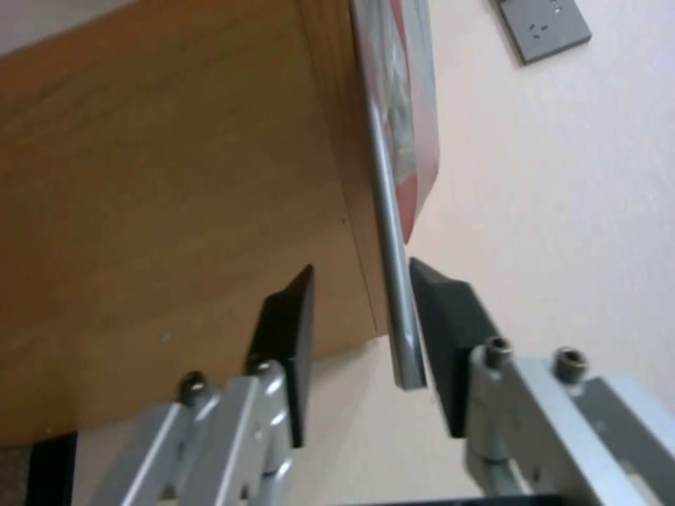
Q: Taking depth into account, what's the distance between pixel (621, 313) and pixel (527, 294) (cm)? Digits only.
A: 9
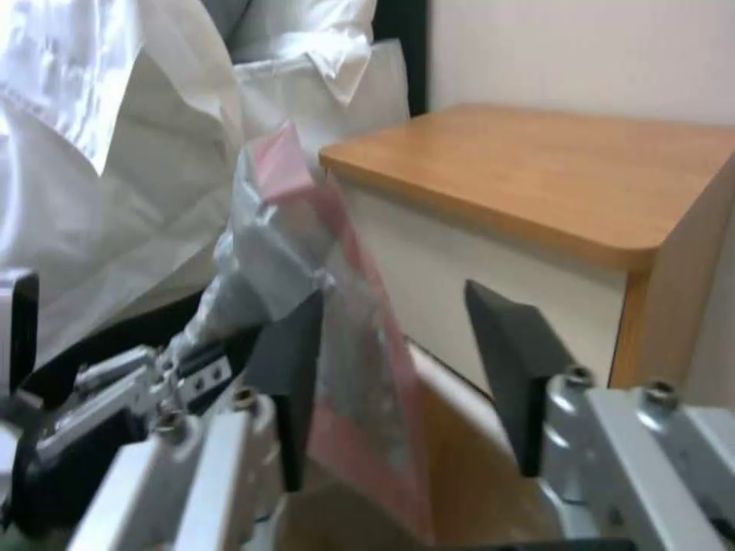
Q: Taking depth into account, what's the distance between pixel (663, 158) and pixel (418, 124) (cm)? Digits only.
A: 32
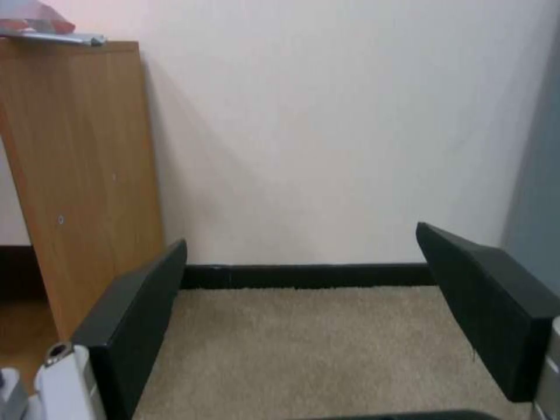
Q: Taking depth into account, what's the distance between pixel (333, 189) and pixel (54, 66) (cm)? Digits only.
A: 54
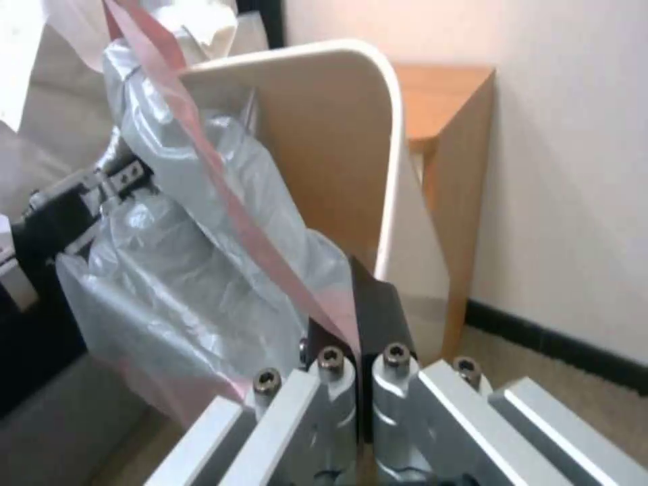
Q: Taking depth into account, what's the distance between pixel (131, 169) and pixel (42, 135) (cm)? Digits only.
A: 24
